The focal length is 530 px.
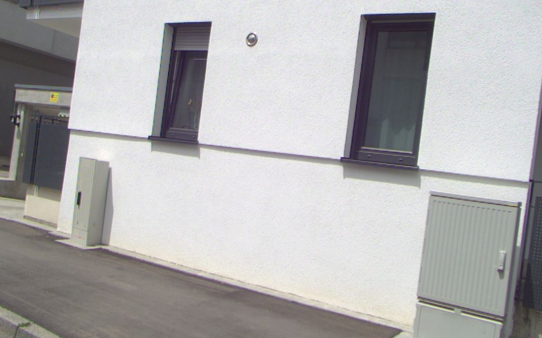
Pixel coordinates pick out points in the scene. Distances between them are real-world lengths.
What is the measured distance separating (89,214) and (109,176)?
63 centimetres

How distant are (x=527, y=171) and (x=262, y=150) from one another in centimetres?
289

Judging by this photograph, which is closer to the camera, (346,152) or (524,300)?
(524,300)

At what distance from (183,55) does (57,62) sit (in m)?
11.9

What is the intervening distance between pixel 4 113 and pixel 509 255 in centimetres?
1571

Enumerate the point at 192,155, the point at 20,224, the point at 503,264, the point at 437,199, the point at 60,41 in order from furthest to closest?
the point at 60,41, the point at 20,224, the point at 192,155, the point at 437,199, the point at 503,264

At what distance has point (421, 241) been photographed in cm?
548

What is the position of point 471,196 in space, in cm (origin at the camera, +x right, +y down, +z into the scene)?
(192, 26, 513)

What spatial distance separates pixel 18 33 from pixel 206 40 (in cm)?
1117

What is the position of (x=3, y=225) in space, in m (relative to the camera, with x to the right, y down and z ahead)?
(-4.27, 0.87, 8.26)

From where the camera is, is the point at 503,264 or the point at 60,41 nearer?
the point at 503,264

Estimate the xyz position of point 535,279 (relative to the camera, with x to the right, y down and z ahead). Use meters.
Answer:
(2.46, 0.99, 4.98)

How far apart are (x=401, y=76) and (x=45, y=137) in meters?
5.87

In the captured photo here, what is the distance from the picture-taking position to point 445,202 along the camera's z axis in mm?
4911

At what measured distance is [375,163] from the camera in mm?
5879

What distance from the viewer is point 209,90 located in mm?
6880

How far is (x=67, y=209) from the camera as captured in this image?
811 cm

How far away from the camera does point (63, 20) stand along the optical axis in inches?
349

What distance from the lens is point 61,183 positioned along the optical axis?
8384mm

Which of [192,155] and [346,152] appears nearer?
[346,152]

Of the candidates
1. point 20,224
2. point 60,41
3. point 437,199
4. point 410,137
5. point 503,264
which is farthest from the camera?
point 60,41

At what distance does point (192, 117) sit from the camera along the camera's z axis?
24.7 ft

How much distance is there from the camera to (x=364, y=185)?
5.81 metres
